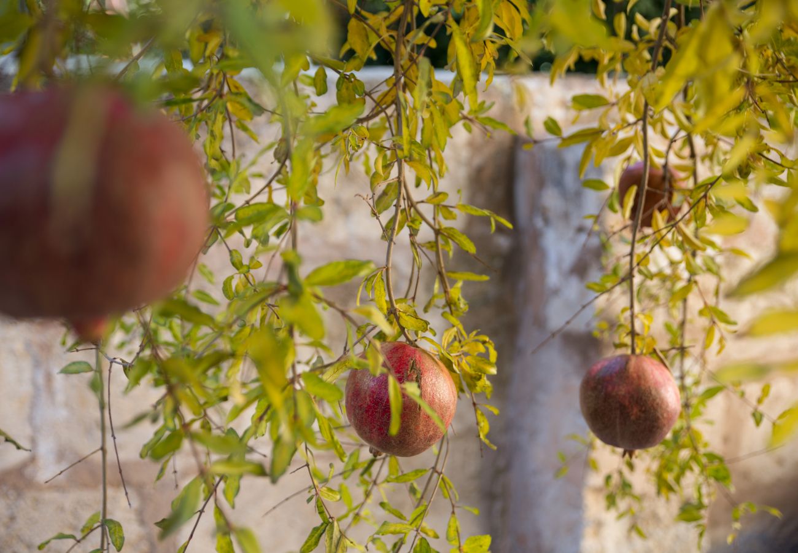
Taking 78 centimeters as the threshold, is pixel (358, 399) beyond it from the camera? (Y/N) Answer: N
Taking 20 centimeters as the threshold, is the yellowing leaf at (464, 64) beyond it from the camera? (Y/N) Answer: Y
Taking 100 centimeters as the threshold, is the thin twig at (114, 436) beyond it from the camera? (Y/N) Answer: N
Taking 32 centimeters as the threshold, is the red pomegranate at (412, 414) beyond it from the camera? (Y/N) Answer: Y
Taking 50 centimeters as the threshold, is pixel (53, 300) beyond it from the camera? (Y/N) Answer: N
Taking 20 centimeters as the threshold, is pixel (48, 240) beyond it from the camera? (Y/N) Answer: Y
